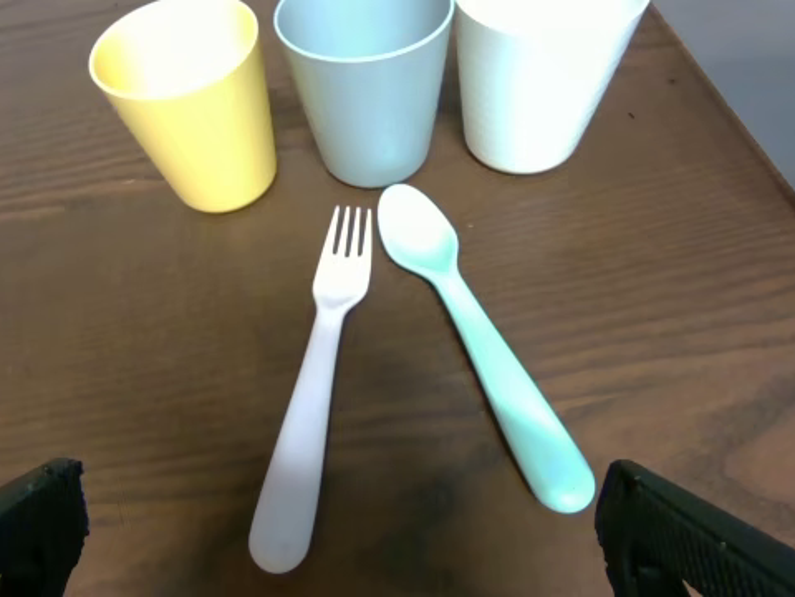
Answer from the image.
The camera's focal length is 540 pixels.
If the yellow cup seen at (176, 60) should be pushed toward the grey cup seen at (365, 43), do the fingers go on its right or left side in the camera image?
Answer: Left.
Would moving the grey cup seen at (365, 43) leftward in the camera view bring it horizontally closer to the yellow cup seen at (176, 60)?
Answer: Yes.
